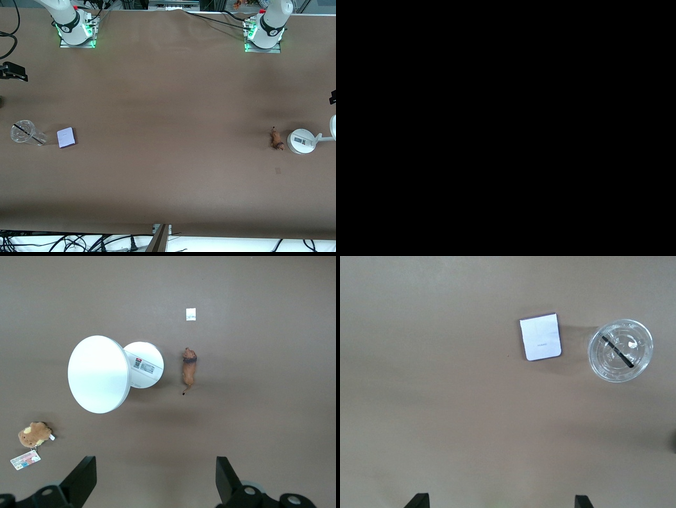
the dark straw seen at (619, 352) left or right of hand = Right
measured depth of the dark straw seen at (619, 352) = 0.389 meters
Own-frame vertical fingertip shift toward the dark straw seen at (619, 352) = Up
